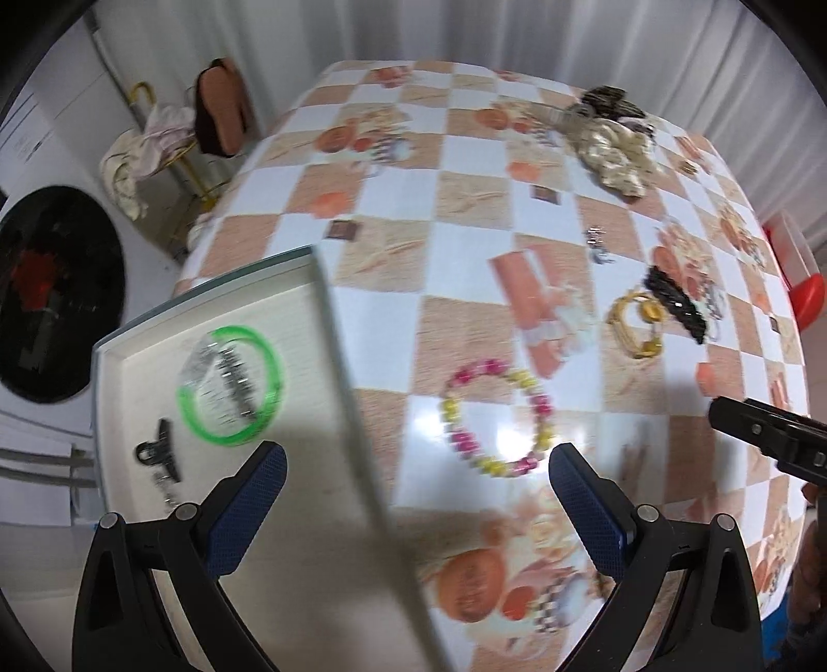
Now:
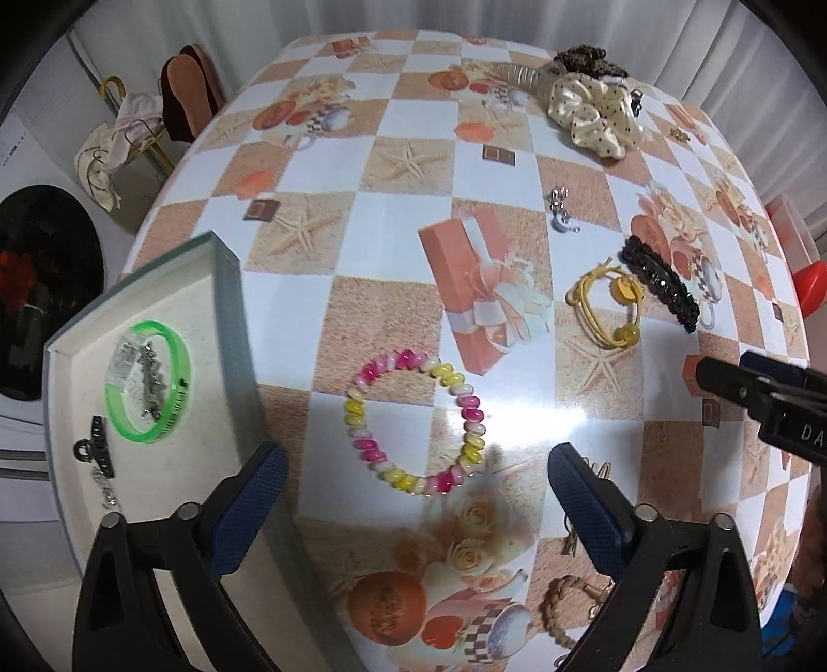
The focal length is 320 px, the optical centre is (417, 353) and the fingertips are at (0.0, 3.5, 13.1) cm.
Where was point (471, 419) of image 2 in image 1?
[543, 414]
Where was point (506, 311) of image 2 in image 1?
[563, 329]
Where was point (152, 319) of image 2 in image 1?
[235, 325]
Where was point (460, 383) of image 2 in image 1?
[534, 386]
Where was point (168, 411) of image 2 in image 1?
[261, 414]
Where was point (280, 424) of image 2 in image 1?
[380, 424]
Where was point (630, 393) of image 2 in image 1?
[656, 393]
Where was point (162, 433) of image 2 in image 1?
[251, 436]
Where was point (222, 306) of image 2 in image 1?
[326, 316]
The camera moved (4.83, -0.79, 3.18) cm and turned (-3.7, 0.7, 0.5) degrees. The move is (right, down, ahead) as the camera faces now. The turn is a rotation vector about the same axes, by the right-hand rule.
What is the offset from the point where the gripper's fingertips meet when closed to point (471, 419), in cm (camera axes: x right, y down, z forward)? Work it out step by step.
Match in image 1: (543, 414)
Lens distortion: too large to triangulate
Depth ≈ 15.6 cm
Right of the camera = (x − centre x) × depth / focal length = (471 − 417) × 15.6 / 320 = 2.6 cm
Down from the camera = (y − centre y) × depth / focal length = (419 − 353) × 15.6 / 320 = 3.2 cm
From the fingertips = (right, down, depth) − fingertips = (2.6, 3.2, 15.6) − (0.0, 3.5, 13.1) = (2.6, -0.3, 2.5) cm
Would closing now pinch that exact spot? no
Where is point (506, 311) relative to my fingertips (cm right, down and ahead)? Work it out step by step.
Match in image 1: (563, 329)
Lens distortion: too large to triangulate
Depth ≈ 17.1 cm
Right of the camera ≈ 4.9 cm
Down from the camera ≈ -2.3 cm
From the fingertips = (right, down, depth) − fingertips = (4.9, -2.3, 17.1) − (0.0, 3.5, 13.1) = (4.9, -5.8, 4.0) cm
Would closing now pinch that exact spot? no
